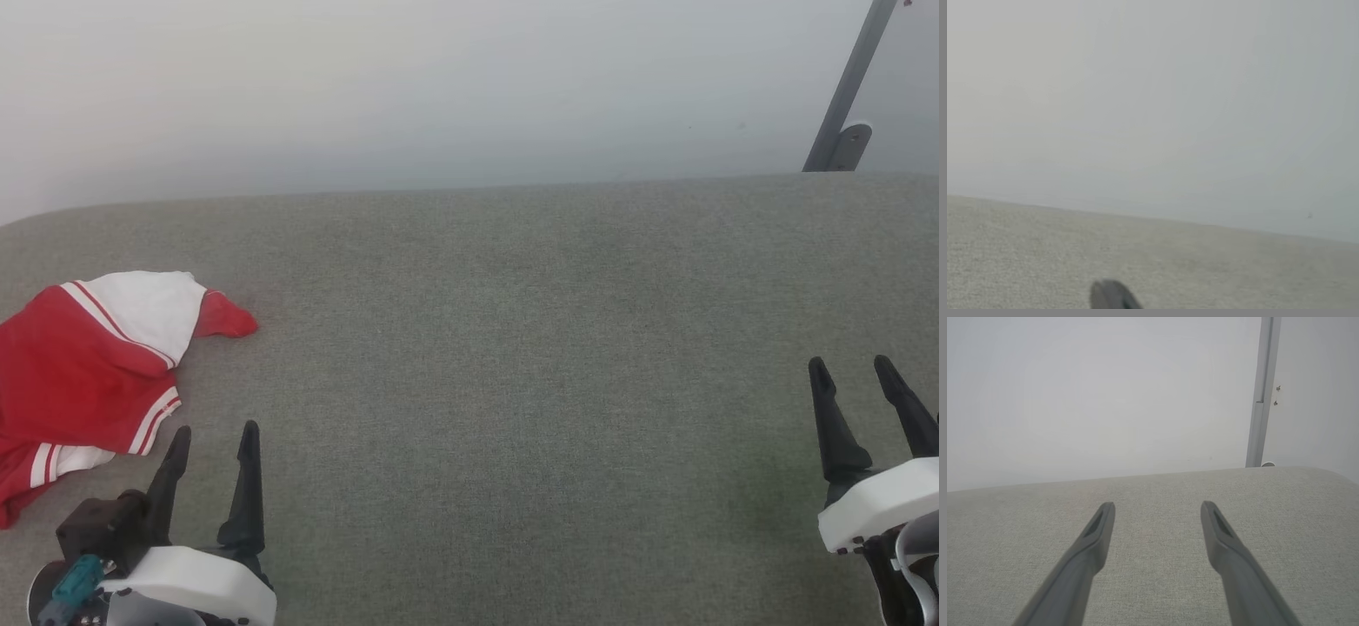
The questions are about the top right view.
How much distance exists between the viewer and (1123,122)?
2.204 ft

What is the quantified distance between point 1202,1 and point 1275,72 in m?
0.138

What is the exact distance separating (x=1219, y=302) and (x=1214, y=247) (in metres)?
0.092

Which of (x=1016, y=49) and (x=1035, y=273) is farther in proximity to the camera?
(x=1016, y=49)

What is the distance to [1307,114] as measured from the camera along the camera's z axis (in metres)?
0.772

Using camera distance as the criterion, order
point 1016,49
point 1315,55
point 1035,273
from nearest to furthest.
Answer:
1. point 1035,273
2. point 1016,49
3. point 1315,55

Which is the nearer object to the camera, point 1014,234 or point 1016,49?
point 1014,234

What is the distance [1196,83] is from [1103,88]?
0.378 ft

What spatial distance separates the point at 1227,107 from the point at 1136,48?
0.150m

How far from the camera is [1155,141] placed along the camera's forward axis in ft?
2.299

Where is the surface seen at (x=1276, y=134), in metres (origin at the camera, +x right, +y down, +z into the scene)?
(0.152, -0.023, 0.767)

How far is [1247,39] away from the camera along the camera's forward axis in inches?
27.30

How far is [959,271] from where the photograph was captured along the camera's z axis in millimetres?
336

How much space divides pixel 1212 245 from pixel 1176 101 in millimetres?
249

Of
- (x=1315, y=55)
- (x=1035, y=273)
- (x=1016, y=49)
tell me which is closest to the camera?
(x=1035, y=273)

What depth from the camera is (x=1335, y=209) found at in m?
0.859

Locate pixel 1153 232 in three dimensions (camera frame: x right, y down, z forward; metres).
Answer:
(0.001, 0.069, 0.481)

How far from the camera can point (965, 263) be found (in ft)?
1.136

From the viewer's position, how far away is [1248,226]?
2.663 ft

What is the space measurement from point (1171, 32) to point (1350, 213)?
1.351 ft

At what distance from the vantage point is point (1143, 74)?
0.658 m

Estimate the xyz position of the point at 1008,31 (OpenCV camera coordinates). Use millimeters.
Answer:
(-155, -136, 574)
